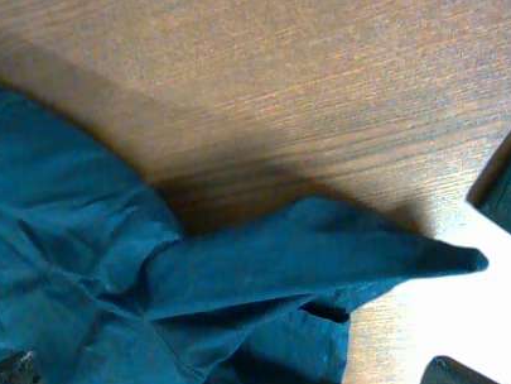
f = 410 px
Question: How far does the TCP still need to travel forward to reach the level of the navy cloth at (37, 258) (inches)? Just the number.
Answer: 9.1

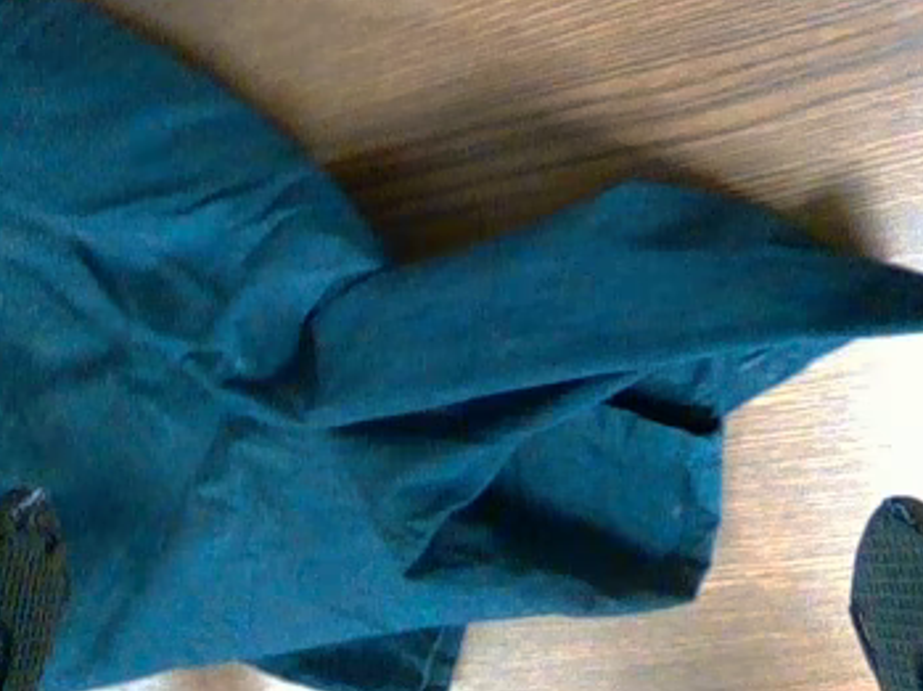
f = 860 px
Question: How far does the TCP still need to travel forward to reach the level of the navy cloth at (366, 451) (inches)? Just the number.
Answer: 6.2

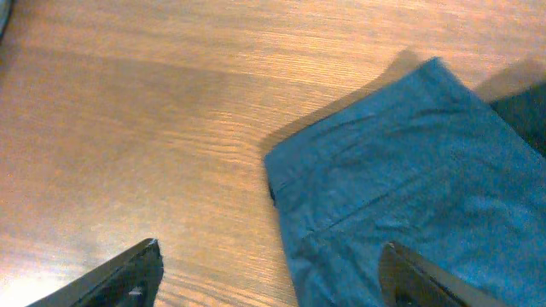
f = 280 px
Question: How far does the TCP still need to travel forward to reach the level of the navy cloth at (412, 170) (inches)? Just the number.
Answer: 6.4

